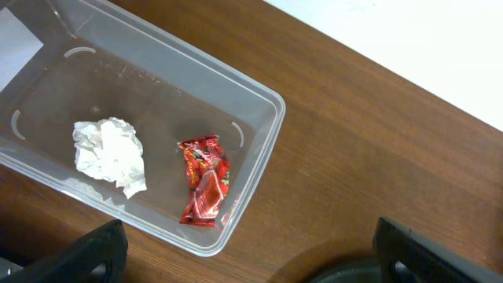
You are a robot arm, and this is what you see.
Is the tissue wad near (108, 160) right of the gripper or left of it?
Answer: The answer is left.
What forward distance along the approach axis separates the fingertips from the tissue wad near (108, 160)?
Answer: The tissue wad near (108, 160) is 7.2 in ahead.
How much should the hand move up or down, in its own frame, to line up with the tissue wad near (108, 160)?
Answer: You'd move 3.0 in down.
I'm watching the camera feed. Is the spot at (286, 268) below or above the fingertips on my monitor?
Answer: The spot at (286, 268) appears below the fingertips in the picture.
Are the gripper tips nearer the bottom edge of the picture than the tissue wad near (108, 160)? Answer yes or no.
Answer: Yes.
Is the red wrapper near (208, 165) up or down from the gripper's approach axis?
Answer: It's down.
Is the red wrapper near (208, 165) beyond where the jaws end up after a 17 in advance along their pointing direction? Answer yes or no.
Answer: no
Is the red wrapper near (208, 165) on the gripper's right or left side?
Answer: Left for the red wrapper near (208, 165).
